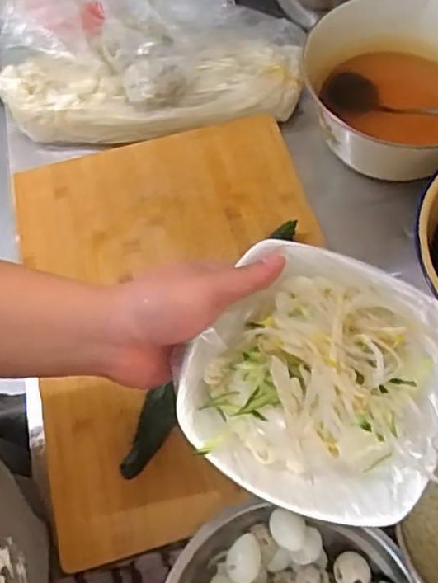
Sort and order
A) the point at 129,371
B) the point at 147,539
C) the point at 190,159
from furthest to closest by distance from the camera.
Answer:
1. the point at 190,159
2. the point at 147,539
3. the point at 129,371

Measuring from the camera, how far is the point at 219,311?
1.339 feet

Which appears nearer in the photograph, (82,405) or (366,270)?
(366,270)

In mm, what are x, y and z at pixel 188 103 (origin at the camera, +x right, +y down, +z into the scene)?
(-35, -216, 697)

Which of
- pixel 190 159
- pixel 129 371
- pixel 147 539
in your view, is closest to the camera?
pixel 129 371

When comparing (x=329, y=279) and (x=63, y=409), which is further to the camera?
(x=63, y=409)

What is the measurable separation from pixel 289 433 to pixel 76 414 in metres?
0.263

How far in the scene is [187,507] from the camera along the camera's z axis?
1.741ft

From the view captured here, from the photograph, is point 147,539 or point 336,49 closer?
point 147,539

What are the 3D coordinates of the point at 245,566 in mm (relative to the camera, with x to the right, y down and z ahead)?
(18, 190, 465)

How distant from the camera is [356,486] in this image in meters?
0.396

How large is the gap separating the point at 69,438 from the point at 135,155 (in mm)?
302

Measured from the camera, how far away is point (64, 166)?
671mm

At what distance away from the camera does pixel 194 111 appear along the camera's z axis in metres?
0.697

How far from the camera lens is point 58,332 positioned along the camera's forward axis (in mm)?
391

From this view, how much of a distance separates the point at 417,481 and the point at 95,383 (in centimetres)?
30.5

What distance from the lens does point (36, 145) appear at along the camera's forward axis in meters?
0.727

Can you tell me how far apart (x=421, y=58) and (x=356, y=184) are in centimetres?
17.6

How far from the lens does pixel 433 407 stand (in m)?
0.385

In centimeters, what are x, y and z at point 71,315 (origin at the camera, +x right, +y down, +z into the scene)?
(-9.2, 1.4, 39.4)

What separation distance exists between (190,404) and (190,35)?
18.27 inches

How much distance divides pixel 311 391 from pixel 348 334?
2.04 inches

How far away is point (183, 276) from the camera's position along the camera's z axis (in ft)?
1.342
